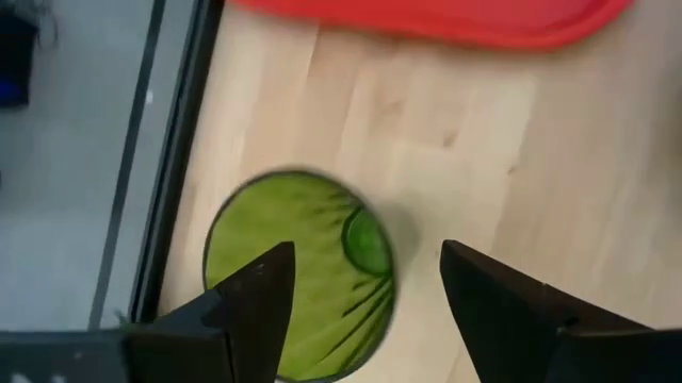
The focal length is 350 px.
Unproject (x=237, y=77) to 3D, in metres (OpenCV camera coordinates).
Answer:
(-0.107, -0.118, 0.345)

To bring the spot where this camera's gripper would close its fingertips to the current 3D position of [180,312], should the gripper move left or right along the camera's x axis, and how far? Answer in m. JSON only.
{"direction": "left", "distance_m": 0.040}

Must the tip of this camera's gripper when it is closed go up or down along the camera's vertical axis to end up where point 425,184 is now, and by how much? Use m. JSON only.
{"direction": "up", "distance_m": 0.027}

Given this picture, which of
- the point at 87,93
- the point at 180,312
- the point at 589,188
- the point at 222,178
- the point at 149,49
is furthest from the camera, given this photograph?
the point at 87,93

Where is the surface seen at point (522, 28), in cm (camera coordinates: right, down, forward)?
(12.7, -11.8, 24.2)

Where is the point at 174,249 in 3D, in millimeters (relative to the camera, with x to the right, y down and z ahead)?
(-183, 59, 371)

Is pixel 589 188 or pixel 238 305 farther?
pixel 589 188

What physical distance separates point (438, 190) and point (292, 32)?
0.199 m

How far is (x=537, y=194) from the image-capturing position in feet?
0.813

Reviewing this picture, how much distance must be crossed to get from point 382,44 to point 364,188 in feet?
0.404

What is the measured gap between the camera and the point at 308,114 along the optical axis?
0.314 metres

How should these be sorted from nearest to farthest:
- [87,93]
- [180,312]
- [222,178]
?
[180,312]
[222,178]
[87,93]

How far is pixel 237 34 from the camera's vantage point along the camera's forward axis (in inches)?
13.57

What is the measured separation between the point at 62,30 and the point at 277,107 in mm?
358

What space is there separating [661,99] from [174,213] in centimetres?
42.5

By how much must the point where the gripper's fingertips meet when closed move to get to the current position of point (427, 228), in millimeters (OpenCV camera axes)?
(57, 8, 166)

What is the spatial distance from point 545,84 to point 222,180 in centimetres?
29.4

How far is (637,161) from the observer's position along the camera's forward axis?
22.7 cm

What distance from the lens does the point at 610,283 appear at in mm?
232

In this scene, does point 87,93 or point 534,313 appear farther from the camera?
point 87,93

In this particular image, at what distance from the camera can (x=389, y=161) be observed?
287mm

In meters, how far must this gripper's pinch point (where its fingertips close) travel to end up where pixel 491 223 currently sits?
0.180

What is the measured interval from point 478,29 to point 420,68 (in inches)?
1.99

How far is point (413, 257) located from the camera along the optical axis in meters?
0.279

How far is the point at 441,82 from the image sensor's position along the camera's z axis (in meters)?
0.272

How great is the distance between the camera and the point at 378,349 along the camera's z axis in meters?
0.288

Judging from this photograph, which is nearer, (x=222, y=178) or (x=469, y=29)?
(x=469, y=29)
